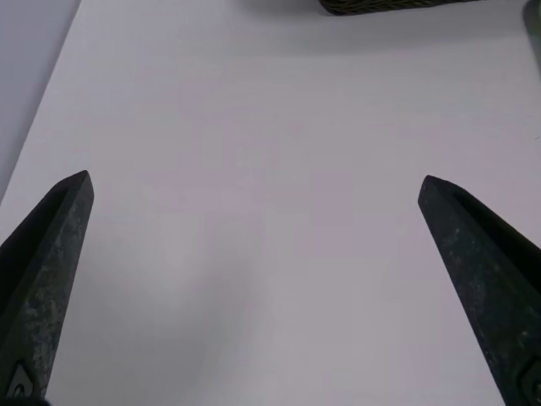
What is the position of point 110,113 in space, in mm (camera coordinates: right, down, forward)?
(-140, -78, 371)

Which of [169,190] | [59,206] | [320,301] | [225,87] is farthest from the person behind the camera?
[225,87]

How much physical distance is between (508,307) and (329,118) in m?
0.272

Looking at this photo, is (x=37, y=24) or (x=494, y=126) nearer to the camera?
(x=494, y=126)

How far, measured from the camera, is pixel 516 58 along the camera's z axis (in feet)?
1.189

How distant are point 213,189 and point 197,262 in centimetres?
5.8

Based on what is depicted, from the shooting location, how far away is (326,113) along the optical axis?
0.352 metres

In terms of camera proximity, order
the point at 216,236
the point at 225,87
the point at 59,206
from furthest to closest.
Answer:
the point at 225,87
the point at 216,236
the point at 59,206

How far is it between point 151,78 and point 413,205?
0.802ft

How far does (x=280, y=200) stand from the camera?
0.317 meters

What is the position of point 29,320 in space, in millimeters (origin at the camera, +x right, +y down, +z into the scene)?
(-43, 21, 75)

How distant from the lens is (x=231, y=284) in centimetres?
29.0

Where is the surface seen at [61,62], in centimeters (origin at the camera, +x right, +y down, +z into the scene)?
(-20.5, -13.8, 40.9)

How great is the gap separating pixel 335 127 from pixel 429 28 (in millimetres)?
130

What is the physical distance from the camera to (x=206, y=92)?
37.4cm

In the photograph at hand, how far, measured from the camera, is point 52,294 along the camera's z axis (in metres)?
0.086

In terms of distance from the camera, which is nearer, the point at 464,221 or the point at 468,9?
the point at 464,221

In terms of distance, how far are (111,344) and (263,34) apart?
0.291 m

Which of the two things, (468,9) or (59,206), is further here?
(468,9)

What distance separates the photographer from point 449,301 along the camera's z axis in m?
0.276

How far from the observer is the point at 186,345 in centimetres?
27.2

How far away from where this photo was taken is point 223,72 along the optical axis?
1.258ft

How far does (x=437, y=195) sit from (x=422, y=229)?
7.45 inches
